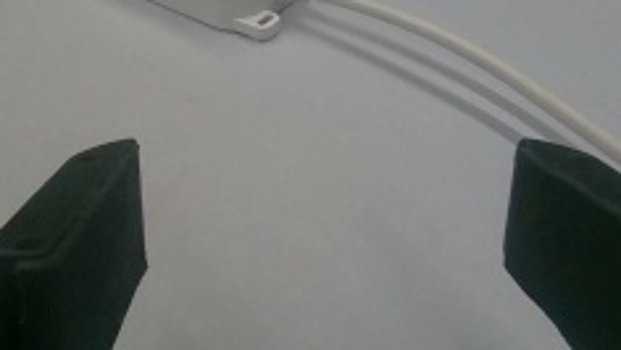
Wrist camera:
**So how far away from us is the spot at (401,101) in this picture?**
24.9 centimetres

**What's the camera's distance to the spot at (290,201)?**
20.2 centimetres

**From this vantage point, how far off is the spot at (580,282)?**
8.9 centimetres

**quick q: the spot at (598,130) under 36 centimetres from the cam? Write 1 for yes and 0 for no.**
1

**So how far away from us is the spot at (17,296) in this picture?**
6.4 centimetres

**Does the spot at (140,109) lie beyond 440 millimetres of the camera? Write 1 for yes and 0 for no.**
0

